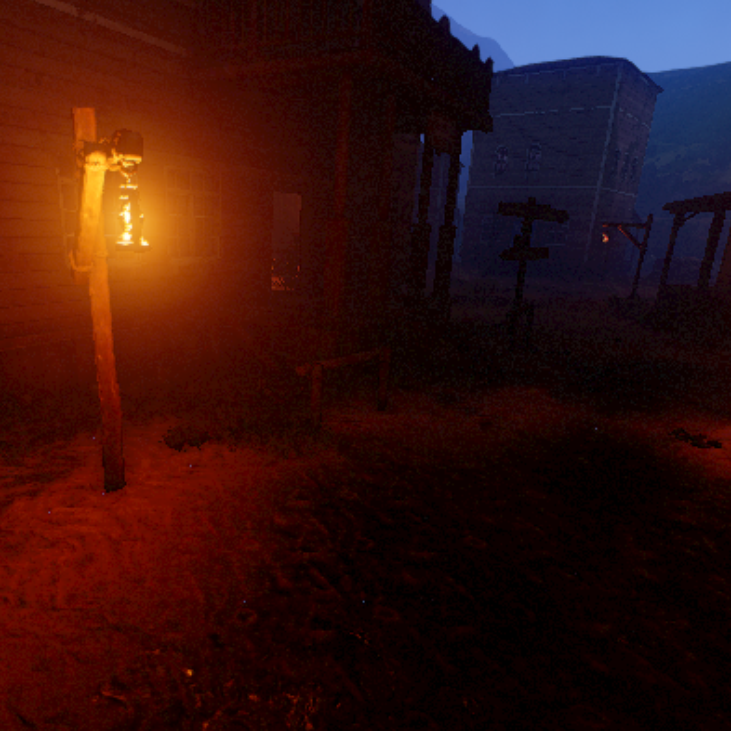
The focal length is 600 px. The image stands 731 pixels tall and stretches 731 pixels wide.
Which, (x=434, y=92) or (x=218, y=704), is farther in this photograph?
(x=434, y=92)

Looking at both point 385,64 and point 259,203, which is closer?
point 385,64

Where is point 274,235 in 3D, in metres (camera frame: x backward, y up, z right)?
(-21.37, 4.41, -3.29)

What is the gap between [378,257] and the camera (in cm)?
1109

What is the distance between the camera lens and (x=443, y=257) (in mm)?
14344

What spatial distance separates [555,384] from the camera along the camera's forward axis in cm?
1124

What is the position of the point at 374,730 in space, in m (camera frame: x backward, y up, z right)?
(-3.04, -2.00, 0.05)

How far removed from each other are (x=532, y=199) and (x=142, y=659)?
46.3 ft

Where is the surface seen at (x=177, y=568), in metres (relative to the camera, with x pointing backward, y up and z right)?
(-4.41, -1.60, -1.48)

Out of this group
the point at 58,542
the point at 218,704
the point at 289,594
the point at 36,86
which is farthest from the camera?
the point at 36,86

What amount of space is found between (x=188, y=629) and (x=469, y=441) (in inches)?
191

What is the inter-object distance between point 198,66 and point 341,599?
893 centimetres

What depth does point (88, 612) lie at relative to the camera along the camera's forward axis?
3796 millimetres

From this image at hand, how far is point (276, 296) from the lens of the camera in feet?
45.0

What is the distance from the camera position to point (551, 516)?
581 cm

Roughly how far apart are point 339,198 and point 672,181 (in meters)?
56.8

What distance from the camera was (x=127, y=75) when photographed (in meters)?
8.84

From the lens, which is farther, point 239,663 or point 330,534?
point 330,534

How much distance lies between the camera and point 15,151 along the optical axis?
742 centimetres

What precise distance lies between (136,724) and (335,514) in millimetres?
2829

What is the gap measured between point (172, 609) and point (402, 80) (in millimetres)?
8305

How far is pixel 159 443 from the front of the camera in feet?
23.0

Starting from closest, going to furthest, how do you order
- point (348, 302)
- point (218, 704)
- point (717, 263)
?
1. point (218, 704)
2. point (348, 302)
3. point (717, 263)
